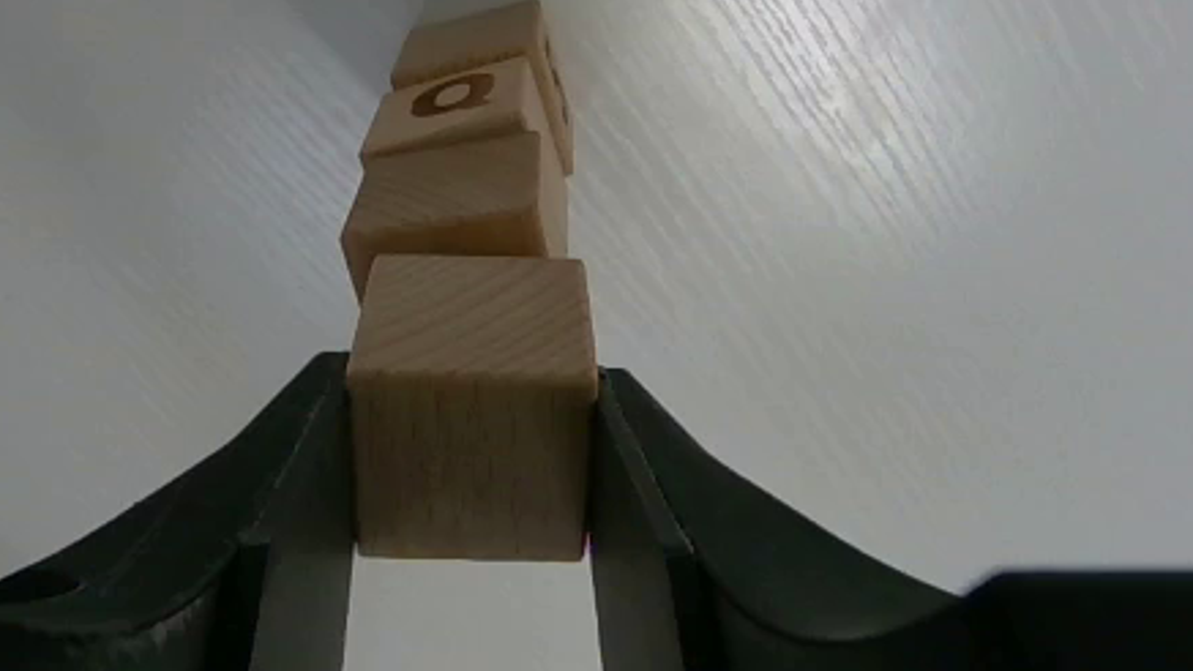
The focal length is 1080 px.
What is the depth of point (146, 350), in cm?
27.7
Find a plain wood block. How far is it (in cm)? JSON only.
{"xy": [470, 377], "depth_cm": 12.9}
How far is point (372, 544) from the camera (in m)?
0.14
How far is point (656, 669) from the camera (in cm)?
8.7
